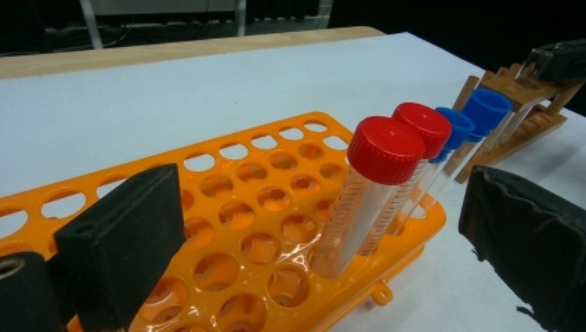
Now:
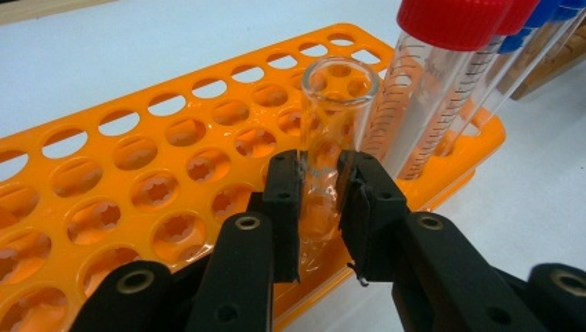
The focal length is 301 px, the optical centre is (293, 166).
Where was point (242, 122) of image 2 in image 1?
[225, 193]
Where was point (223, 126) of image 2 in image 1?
[208, 198]
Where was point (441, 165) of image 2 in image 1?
[392, 243]
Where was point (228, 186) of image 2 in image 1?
[210, 253]
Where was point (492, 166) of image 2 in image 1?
[441, 242]
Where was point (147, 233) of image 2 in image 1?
hidden
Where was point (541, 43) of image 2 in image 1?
[461, 156]
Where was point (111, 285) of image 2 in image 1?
on the gripper
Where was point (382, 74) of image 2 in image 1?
hidden
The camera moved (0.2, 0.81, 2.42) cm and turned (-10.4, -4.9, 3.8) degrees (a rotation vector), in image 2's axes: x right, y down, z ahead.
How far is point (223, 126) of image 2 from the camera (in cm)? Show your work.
Same point in image 1: (208, 198)
Lens distortion: small
Without the rotation = (208, 198) rotated by (10.4, 4.9, -3.8) degrees = (236, 148)
Parallax in y = 148 - 126 = 22 px
Pixels from centre = 148 - 166 = -18 px
Depth = (focal length × move down - pixels from centre × move ahead) / parallax = (301 × 0.81 - (-18) × 2.42) / 22 = (243.81 - (-43.56)) / 22 = 287.37 / 22 = 13.1 cm
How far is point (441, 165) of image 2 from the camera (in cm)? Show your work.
Same point in image 1: (392, 243)
Lens distortion: small
Without the rotation = (392, 243) rotated by (10.4, 4.9, -3.8) degrees = (421, 181)
Parallax in x = 421 - 441 = -20 px
Pixels from centre = 421 - 293 = 128 px
Depth = (focal length × move right - pixels from centre × move ahead) / parallax = (301 × 0.2 - 128 × 2.42) / (-20) = (60.2 - 309.76) / (-20) = -249.56 / (-20) = 12.5 cm
